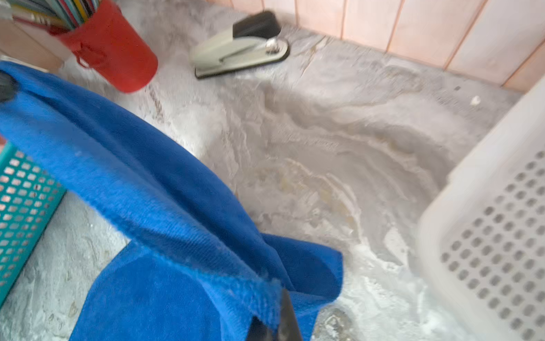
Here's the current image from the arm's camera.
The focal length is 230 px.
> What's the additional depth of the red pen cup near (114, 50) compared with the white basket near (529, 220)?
About 4.8 inches further away.
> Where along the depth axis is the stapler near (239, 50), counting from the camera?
It's roughly 13.5 inches from the lens.
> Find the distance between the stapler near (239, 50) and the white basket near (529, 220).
It's about 15.1 inches.
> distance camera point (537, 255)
8.4 inches.
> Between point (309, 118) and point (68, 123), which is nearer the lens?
Point (68, 123) sits closer.
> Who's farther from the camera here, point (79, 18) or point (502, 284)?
Point (79, 18) sits farther back.
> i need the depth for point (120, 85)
The depth is 15.6 inches.
